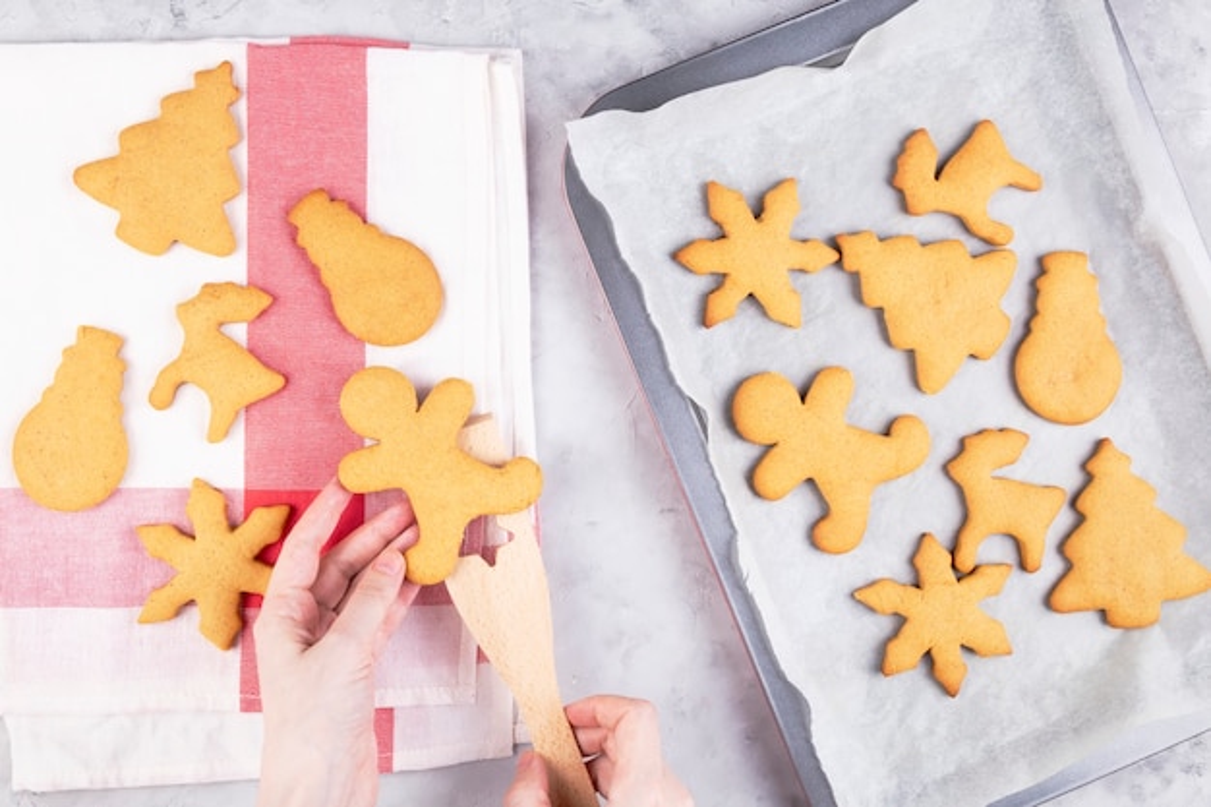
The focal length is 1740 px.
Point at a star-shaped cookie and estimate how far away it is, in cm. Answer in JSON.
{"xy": [211, 562], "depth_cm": 87.7}
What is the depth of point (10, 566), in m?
0.887
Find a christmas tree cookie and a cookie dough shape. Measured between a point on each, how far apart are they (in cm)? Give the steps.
Christmas tree cookie: at (175, 171), depth ≈ 88.7 cm
Cookie dough shape: at (428, 463), depth ≈ 86.4 cm
Difference in the image plane ≈ 19.7 cm
Depth difference = 88.7 - 86.4 = 2.3 cm
Total distance = √(difference in the image plane² + depth difference²) = √(19.7² + 2.3²) = 19.8 cm
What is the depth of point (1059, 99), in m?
0.916
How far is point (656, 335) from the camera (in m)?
0.887
